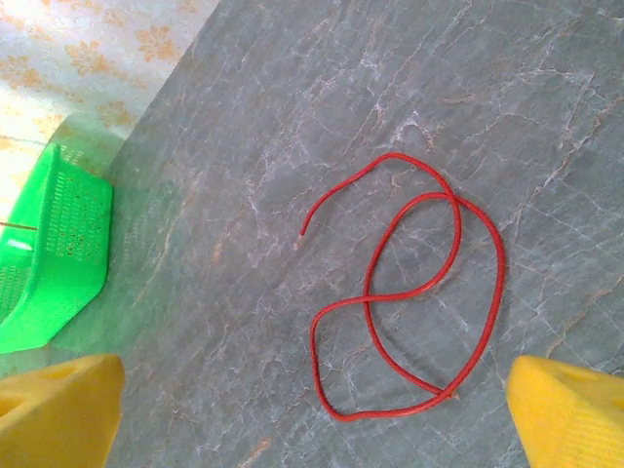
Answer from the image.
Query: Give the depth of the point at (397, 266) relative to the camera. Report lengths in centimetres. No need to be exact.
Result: 22cm.
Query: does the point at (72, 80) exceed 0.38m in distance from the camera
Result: Yep.
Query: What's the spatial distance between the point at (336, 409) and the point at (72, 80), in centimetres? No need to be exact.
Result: 57cm.
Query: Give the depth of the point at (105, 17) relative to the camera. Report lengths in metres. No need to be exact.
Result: 0.48m.
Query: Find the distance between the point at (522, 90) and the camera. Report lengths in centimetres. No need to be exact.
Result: 19cm.
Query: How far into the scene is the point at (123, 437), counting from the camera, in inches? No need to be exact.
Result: 16in.
